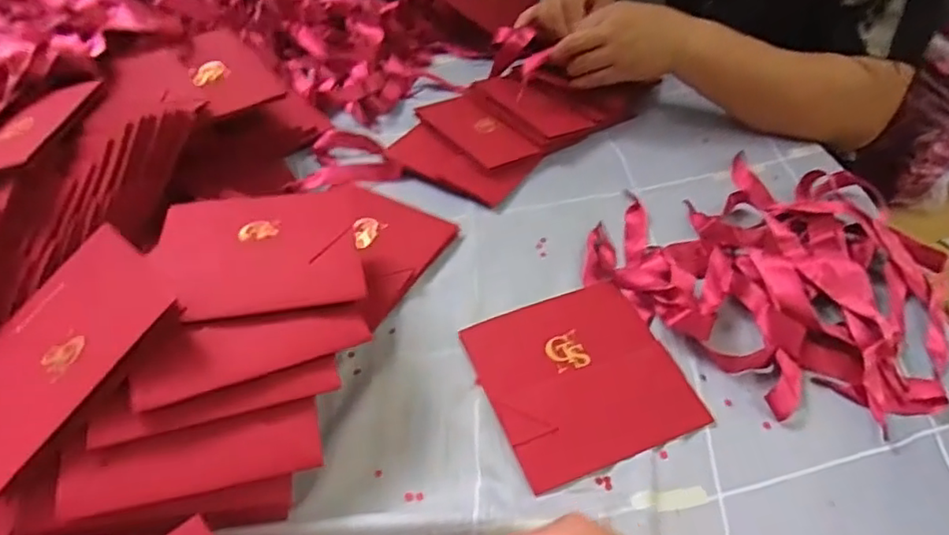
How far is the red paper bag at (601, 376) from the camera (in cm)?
44.5
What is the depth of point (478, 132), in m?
0.648
